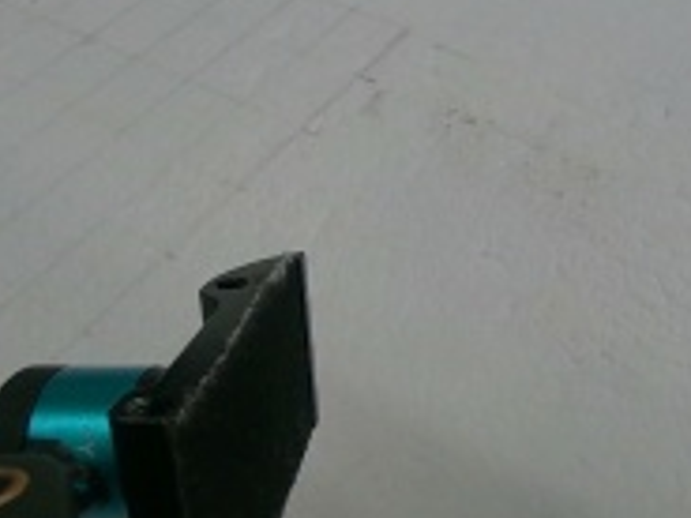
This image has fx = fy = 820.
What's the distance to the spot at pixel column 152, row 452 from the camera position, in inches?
Approx. 2.8 inches
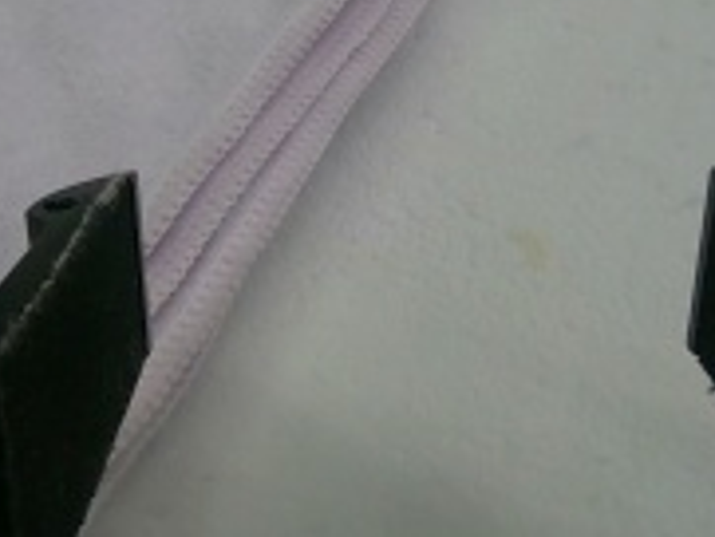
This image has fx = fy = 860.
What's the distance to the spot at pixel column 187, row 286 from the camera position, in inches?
Approx. 6.6 inches
